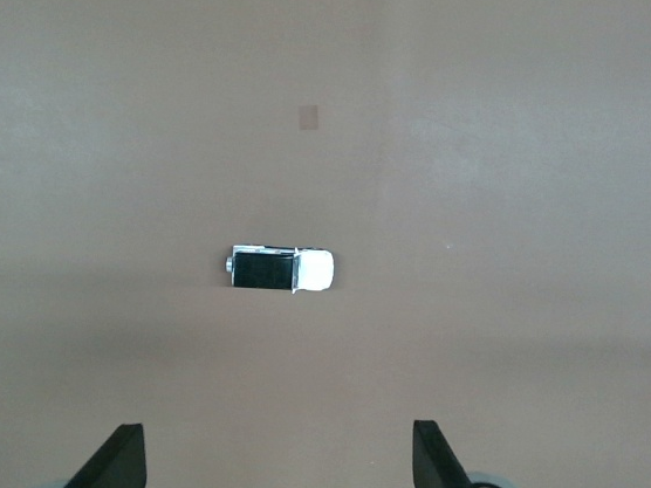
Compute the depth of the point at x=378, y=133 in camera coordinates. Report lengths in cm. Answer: roughly 57.9 cm
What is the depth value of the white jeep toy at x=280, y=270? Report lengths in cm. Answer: roughly 54.4 cm
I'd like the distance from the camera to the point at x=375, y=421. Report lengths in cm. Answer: roughly 62.1 cm
